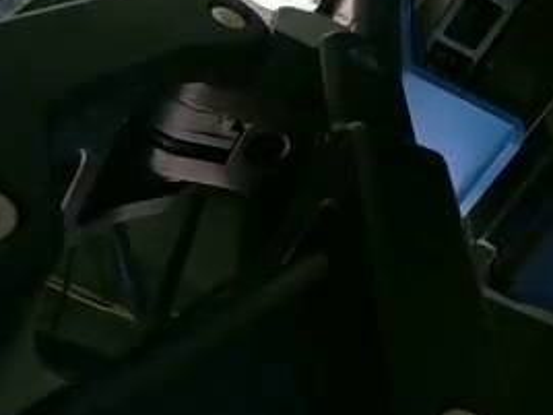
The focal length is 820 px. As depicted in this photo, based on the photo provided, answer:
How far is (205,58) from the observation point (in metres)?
0.10

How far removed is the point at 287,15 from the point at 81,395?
6.9cm

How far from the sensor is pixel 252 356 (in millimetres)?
75

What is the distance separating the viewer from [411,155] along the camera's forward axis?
93 millimetres

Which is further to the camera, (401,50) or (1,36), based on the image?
(401,50)

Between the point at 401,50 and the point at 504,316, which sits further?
the point at 401,50

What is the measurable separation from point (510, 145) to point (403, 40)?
23 mm

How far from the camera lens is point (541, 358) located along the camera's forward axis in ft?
0.28

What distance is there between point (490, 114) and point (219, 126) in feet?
0.13

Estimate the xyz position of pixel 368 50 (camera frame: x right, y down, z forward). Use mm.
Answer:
(13, -22, 115)

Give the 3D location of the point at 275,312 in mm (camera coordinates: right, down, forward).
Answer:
(0, 10, 80)

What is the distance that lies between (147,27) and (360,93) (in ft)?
0.09

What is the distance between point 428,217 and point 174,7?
43 mm

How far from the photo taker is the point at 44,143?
7.8 centimetres

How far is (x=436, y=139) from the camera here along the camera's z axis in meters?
0.12

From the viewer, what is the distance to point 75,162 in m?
0.09

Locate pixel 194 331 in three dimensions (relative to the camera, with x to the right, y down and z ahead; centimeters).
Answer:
(-0.7, 1.1, 7.5)

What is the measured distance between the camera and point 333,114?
101 millimetres

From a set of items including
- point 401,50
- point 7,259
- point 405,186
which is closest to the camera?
point 7,259

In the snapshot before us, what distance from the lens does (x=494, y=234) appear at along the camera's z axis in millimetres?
132

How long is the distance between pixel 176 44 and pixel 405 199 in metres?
0.03

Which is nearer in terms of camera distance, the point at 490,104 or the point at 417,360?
the point at 417,360

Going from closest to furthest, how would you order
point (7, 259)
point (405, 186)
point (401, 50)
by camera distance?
point (7, 259), point (405, 186), point (401, 50)
